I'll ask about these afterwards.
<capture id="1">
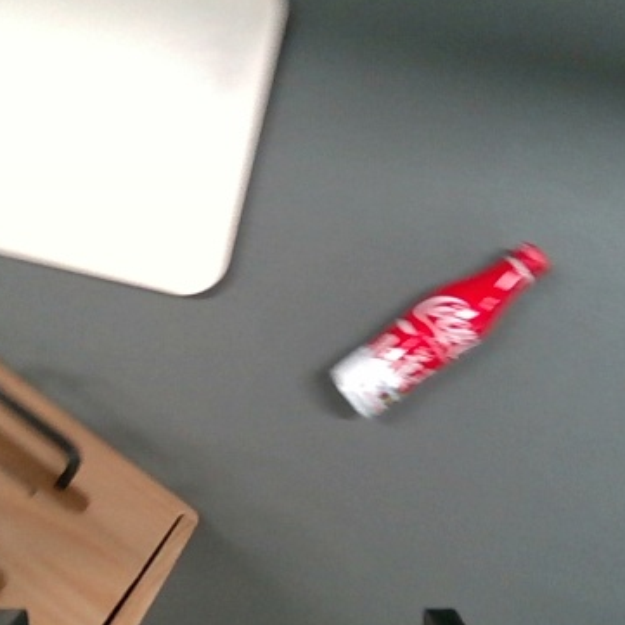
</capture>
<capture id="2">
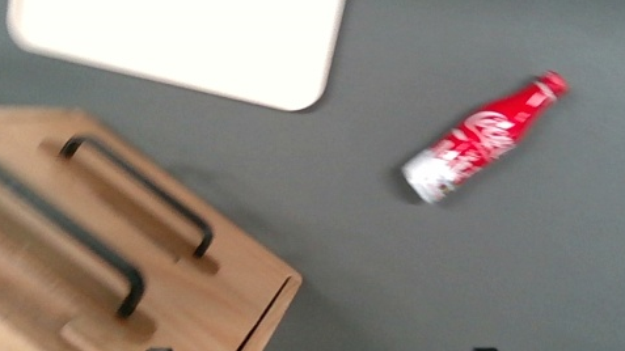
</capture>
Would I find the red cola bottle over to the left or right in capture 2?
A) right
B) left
A) right
